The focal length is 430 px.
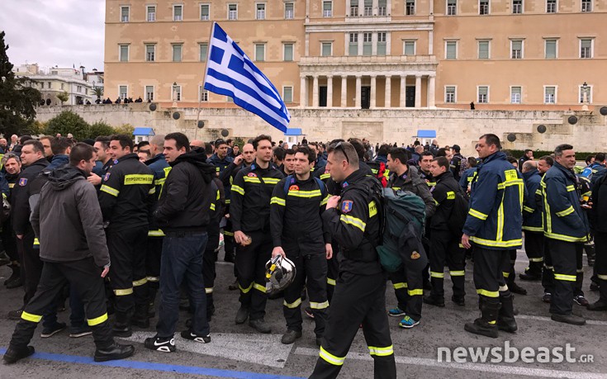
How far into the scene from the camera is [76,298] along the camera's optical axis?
489cm

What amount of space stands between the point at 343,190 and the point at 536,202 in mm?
4732

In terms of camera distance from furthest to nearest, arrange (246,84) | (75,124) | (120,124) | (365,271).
(120,124) > (75,124) > (246,84) > (365,271)

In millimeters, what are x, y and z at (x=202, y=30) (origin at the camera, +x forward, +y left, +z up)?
(47500, 11194, 17709)

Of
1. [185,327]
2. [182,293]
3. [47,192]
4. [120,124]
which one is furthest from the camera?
[120,124]

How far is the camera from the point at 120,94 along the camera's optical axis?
49.7 metres

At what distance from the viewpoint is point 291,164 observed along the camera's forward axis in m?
5.73

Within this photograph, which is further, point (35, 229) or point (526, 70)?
point (526, 70)

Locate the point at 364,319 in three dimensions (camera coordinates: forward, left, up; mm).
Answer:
(3668, -524, -1120)

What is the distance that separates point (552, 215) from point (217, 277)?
5.21 metres

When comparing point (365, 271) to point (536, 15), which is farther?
point (536, 15)

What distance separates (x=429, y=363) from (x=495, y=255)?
1601 mm

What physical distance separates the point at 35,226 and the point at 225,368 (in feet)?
8.44

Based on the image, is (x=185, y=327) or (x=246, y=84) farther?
(x=246, y=84)

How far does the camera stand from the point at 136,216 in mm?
5027

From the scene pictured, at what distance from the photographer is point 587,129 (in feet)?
101

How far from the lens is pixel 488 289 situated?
504cm

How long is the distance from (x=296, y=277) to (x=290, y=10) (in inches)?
1828

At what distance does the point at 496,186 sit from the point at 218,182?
3.77 metres

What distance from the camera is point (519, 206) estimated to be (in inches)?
203

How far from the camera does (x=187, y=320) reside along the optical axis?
201 inches

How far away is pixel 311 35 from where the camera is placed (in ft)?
150

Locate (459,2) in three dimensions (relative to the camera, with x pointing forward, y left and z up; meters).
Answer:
(44.16, -16.12, 19.28)
